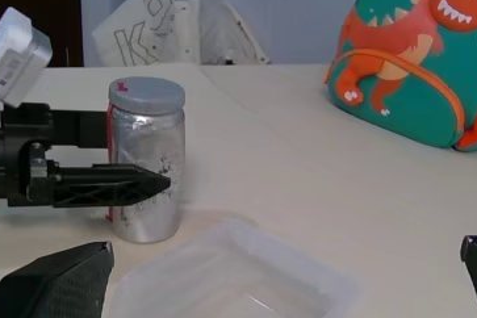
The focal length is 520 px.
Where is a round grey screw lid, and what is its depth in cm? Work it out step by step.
Position in the image: (137, 95)
Endpoints: (109, 95), (184, 95)
Size in the image = 184 - 109 = 75 px
True size ≈ 4.8 cm
Distance = focal length × true size / size in the image = 520 × 4.8 / 75 = 33.3 cm
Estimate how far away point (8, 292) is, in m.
0.074
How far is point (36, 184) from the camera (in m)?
0.309
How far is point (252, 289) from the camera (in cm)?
34.8
